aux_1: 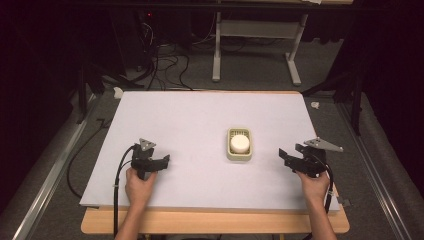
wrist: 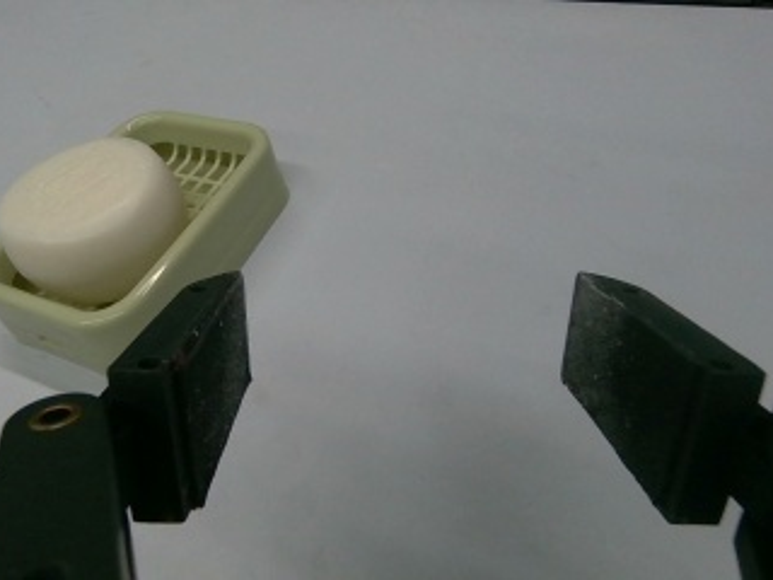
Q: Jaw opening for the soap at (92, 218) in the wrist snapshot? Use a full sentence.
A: For the soap at (92, 218) in the wrist snapshot, the width is 0.064 m.
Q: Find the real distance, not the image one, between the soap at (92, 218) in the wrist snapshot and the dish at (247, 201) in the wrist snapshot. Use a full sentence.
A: The distance from the soap at (92, 218) in the wrist snapshot to the dish at (247, 201) in the wrist snapshot is 0.062 m.
